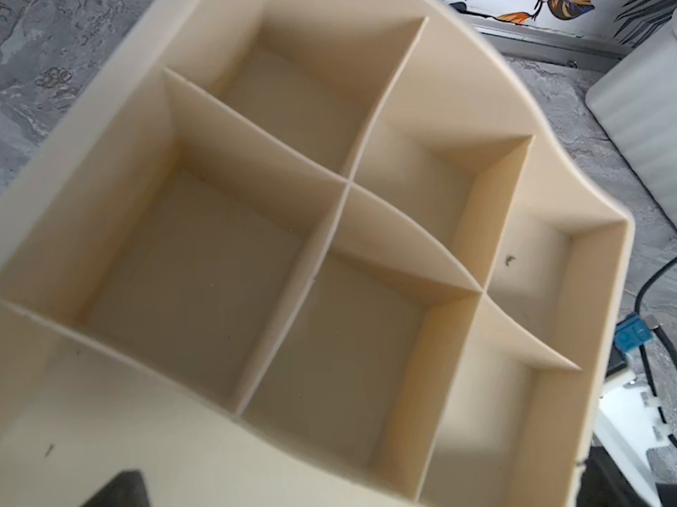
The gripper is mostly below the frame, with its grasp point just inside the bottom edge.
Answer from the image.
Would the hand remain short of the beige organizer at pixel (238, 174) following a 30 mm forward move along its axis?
Yes
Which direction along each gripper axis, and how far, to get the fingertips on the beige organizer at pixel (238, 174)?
Measured from the fingertips in gripper coordinates, the beige organizer at pixel (238, 174) lies 36 mm to the left, 41 mm up and 64 mm forward.
